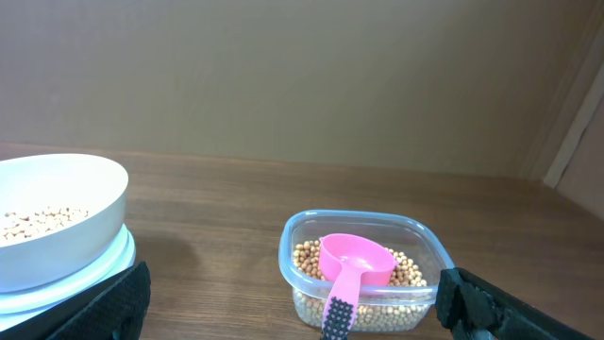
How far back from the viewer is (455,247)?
0.42 m

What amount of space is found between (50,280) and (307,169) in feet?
1.43

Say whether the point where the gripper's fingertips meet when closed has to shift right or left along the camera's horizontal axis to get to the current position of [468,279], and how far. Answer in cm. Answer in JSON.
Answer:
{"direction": "right", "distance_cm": 4.7}

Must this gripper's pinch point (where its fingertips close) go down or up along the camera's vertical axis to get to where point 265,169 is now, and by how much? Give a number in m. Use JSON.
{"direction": "up", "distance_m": 0.035}

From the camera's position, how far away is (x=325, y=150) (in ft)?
2.08

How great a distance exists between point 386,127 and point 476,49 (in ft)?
0.69

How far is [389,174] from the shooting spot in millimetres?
625

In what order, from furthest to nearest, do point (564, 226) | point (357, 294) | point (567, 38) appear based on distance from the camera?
point (567, 38), point (564, 226), point (357, 294)

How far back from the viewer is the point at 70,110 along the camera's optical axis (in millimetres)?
590

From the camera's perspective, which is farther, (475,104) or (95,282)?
(475,104)

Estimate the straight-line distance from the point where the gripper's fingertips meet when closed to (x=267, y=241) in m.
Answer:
0.32

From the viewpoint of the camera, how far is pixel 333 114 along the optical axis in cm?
60.2

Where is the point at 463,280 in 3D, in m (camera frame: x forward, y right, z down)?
(0.086, 0.047, 0.031)

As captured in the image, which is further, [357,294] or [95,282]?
[95,282]

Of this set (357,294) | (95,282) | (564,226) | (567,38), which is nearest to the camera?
(357,294)

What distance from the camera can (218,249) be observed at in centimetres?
38.0

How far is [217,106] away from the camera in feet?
1.94

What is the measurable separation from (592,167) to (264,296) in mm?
658

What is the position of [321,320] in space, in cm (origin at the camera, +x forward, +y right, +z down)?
(27.7, 2.0, 13.7)

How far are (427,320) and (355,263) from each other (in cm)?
9.3

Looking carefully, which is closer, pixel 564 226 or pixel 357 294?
pixel 357 294

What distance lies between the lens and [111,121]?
0.60 m

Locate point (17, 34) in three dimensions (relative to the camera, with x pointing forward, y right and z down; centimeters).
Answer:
(53.0, -49.1, -23.6)

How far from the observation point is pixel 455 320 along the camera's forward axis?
0.09 m

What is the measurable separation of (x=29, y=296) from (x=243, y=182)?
0.33 m

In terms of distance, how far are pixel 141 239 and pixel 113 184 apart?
0.08 metres

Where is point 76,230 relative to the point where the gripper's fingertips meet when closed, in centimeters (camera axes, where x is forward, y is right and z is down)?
(15.3, -18.1, 1.5)
